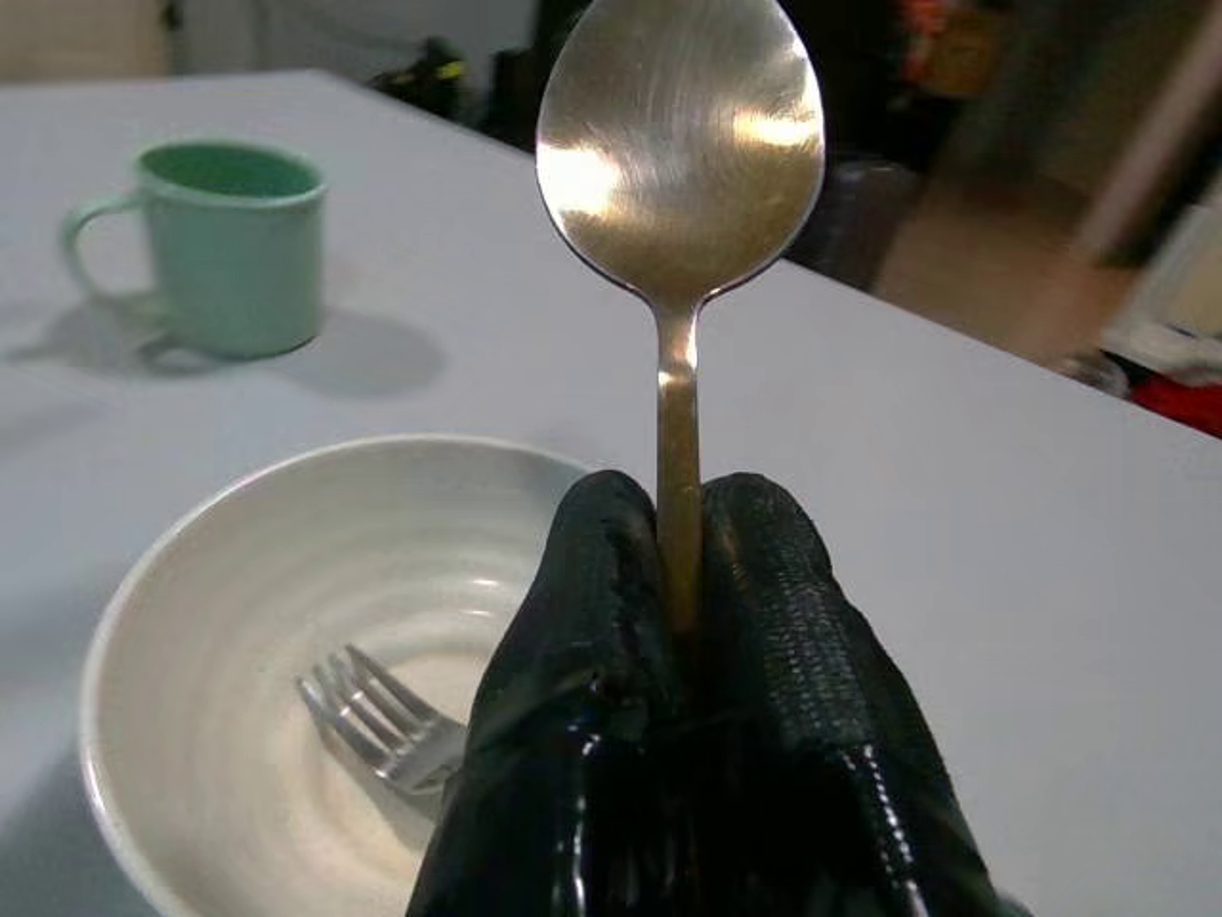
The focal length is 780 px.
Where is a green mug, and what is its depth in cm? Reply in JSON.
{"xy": [231, 211], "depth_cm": 32.0}
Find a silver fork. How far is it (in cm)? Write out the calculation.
Pixel: (384, 721)
Endpoints: (355, 753), (405, 685)
Size in the image = √((405 - 355)² + (753 - 685)²) = 84 px
Real size ≈ 2.4 cm
Distance = focal length · real size / size in the image = 780 · 2.4 / 84 = 22.3 cm
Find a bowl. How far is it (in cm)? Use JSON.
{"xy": [396, 545], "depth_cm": 24.1}
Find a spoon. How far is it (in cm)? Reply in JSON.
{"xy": [680, 115], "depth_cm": 11.6}
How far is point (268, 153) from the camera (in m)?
0.370
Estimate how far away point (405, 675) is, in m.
0.230
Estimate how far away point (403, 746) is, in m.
0.209
